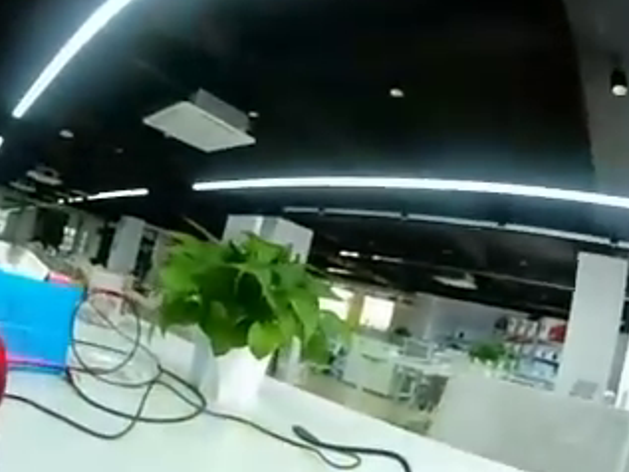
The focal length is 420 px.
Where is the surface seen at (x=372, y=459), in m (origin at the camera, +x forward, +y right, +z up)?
(0.566, 0.088, -0.333)

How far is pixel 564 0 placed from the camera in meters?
1.660

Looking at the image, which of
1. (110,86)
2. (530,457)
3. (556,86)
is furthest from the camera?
(110,86)

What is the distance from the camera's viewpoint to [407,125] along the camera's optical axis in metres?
3.449

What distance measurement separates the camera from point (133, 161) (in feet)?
17.909

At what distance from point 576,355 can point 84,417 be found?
5.023 m

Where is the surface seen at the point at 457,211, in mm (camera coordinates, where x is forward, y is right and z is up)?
(4583, 1604, 313)

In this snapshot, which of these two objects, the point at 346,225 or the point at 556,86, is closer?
the point at 556,86

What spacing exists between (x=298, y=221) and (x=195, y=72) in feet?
8.172

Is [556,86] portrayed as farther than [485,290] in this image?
No

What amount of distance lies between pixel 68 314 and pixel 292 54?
2829 mm

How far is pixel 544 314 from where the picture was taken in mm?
4725

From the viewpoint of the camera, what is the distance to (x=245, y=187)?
512.2 cm

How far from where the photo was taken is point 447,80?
2751 mm

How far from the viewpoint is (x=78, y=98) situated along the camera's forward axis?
4.110 m

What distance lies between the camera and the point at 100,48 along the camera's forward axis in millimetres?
3215

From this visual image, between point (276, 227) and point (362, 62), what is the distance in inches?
109.87

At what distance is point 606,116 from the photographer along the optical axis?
7.506ft

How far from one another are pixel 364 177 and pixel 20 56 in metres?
3.884

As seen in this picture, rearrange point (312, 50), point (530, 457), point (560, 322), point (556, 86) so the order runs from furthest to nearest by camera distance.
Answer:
point (560, 322)
point (312, 50)
point (556, 86)
point (530, 457)

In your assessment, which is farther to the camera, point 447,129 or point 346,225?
point 346,225

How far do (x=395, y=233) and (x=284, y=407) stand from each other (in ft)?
15.076

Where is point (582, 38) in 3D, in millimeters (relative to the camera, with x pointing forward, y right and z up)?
(1834, 1471, 1185)
